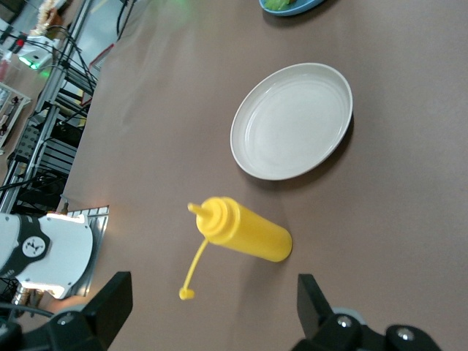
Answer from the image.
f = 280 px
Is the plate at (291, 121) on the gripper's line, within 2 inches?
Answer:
No
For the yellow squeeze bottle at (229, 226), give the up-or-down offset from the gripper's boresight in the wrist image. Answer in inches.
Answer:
0.1 up
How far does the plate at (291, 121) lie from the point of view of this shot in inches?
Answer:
17.5
